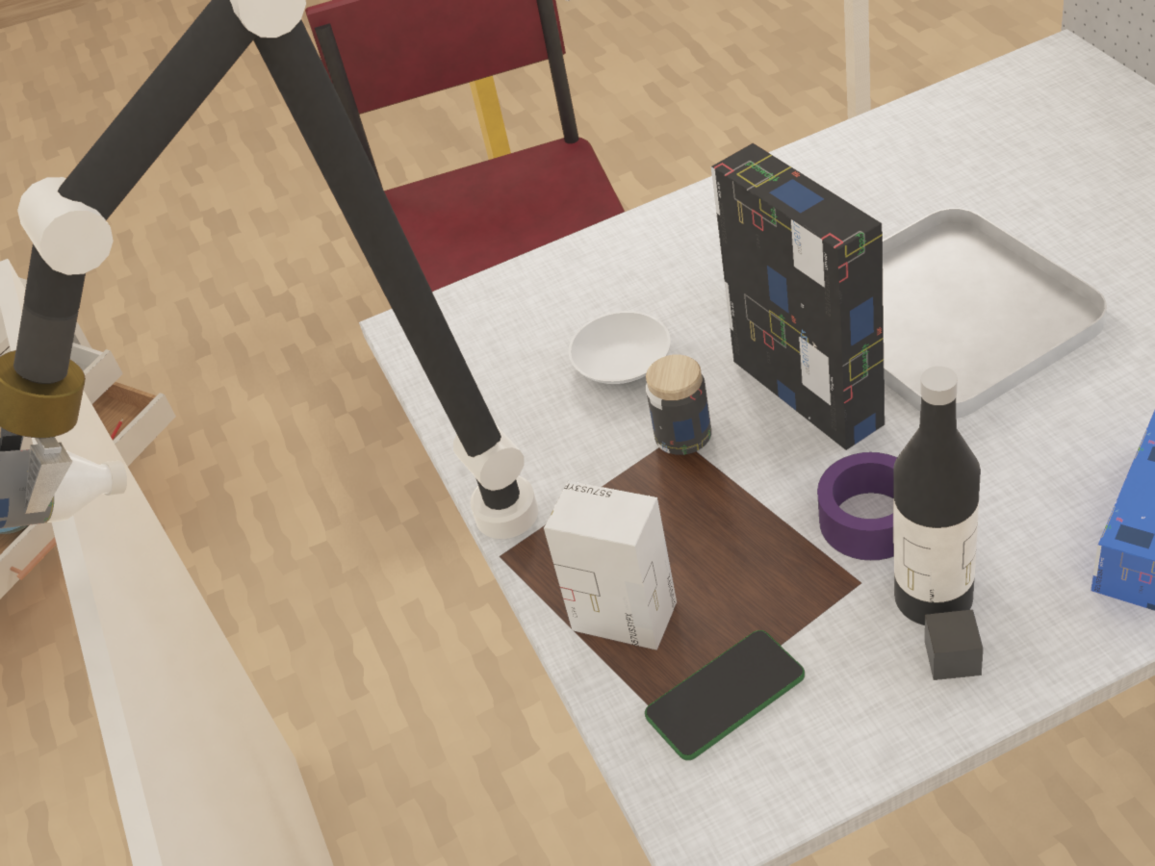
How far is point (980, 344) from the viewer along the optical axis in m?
1.63

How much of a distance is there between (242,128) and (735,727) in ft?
9.43

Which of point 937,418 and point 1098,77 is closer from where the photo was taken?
point 937,418

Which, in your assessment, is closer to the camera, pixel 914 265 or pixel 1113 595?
pixel 1113 595

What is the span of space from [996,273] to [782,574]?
0.52 meters

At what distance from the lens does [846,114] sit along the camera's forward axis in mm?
3377

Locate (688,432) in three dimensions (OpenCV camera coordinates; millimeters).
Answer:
(122, -1, 1561)

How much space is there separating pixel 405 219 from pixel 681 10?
157.4cm

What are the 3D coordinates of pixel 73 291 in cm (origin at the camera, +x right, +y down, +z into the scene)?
(-39.0, -11.0, 109.8)

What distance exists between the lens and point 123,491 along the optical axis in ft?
4.12

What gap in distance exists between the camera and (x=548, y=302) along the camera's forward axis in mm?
1816

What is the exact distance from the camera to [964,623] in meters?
1.33

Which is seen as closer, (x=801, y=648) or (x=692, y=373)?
(x=801, y=648)

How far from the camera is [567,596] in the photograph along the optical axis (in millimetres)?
1404

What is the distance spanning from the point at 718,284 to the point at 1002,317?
0.35 metres

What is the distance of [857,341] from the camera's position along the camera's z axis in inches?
57.37

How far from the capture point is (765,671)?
1.37 metres
